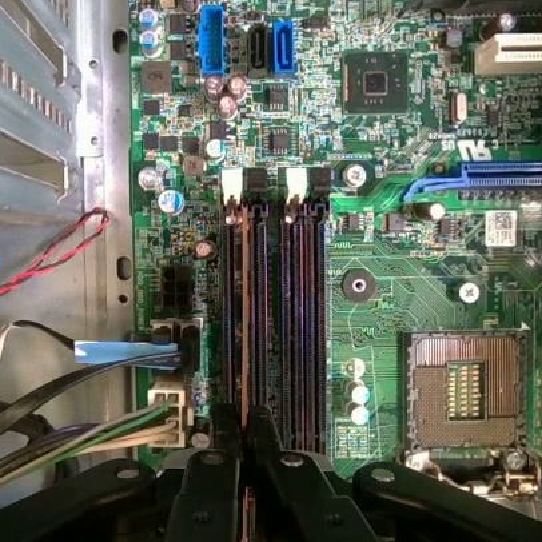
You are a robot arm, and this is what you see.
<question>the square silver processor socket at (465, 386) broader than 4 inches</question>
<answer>No.</answer>
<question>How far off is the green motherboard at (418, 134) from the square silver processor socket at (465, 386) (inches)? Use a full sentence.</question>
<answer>The 3D distance between the square silver processor socket at (465, 386) and the green motherboard at (418, 134) comes to 3.6 inches.</answer>
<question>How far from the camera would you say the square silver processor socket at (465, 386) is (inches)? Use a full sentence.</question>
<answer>Relative to the camera, the square silver processor socket at (465, 386) sits at a depth of 7.4 inches.</answer>
